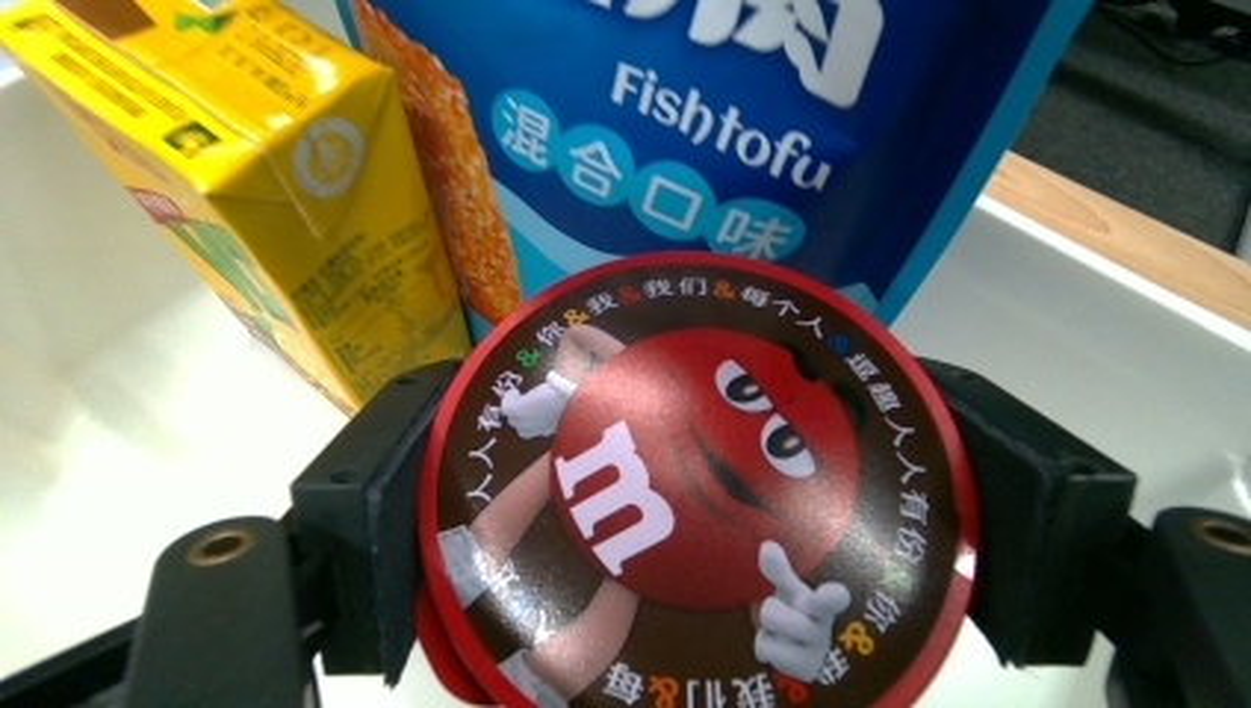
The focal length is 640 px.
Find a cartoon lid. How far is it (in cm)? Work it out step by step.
Location: (697, 526)
Endpoints: (423, 479), (969, 479)
Span in pixels = 969 - 423 = 546 px
Real span ≈ 6.5 cm
Distance = focal length * real span / span in pixels = 640 * 6.5 / 546 = 7.6 cm
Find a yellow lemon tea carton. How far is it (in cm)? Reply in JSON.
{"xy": [237, 113], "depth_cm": 10.7}
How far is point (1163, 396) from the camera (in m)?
0.15
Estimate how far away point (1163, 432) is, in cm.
15.2
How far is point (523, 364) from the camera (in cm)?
8.3
